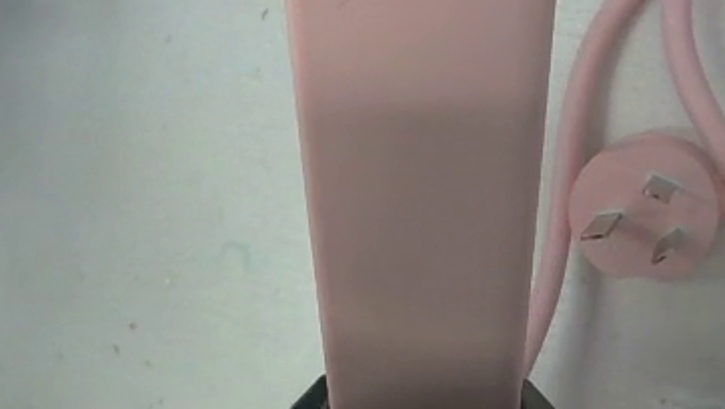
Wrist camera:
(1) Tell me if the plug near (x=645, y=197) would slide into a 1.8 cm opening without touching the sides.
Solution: no
